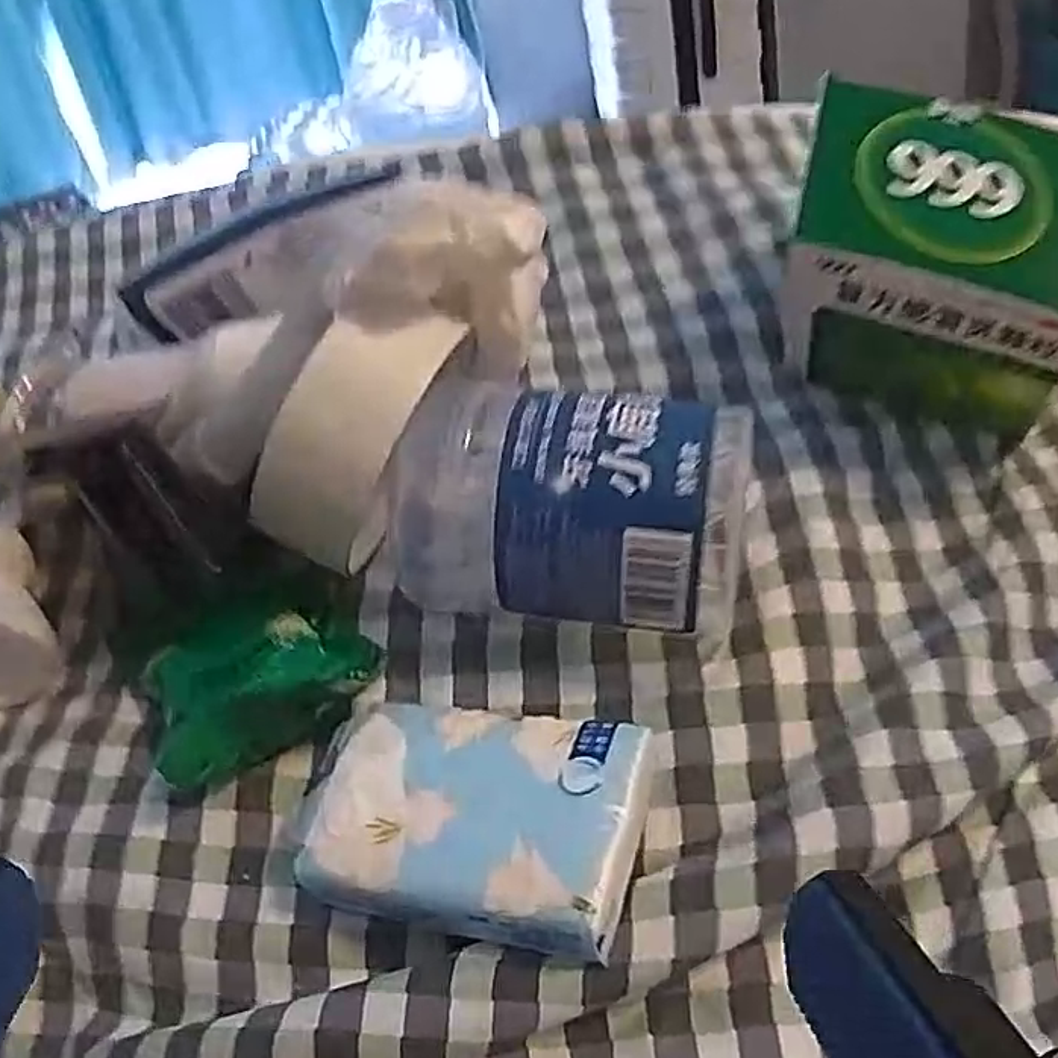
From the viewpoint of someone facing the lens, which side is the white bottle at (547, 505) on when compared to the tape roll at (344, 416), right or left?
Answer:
Left.
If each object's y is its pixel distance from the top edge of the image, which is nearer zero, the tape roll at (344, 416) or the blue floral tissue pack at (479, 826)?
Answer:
The tape roll.
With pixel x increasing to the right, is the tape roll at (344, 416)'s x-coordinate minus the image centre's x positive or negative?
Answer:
Negative.
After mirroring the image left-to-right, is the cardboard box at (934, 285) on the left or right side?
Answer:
Left.
